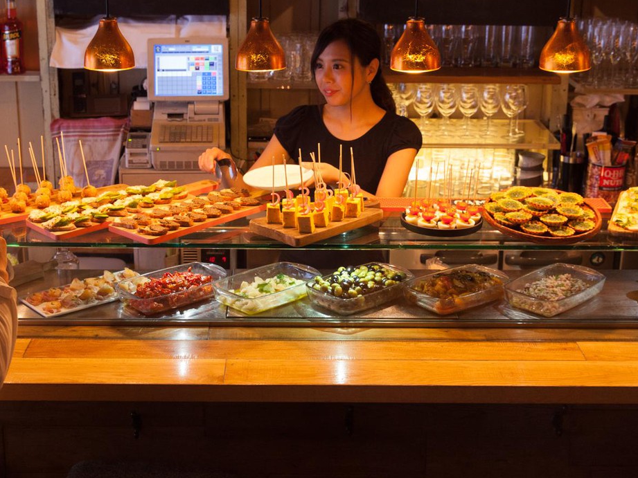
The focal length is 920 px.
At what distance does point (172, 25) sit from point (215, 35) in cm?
26

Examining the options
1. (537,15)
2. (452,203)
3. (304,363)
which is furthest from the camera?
(537,15)

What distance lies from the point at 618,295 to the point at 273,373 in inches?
44.1

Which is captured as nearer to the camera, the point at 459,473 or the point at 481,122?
the point at 459,473

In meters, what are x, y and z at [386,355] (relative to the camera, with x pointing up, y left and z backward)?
(-0.32, -0.18, -2.53)

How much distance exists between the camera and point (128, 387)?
238 centimetres

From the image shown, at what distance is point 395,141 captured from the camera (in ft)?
12.6

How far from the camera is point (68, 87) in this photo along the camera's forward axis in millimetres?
5159

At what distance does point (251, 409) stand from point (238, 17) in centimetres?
278

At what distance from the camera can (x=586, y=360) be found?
2527mm

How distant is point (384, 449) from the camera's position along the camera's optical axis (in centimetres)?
268

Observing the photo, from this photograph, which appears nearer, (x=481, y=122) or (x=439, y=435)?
(x=439, y=435)

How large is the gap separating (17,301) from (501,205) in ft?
4.89

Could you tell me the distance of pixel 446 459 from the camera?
2.70m

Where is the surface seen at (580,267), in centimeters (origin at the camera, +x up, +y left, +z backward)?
(-9, -82, -290)

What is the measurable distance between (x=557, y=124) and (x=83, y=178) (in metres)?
2.61

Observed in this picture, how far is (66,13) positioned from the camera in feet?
15.7

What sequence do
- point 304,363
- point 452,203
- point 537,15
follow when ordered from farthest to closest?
point 537,15, point 452,203, point 304,363

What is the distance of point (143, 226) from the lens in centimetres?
270

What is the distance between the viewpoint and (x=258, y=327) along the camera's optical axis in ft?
8.78

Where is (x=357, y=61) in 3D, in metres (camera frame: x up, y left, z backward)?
(0.72, -0.16, -3.74)

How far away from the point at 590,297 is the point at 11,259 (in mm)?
1778
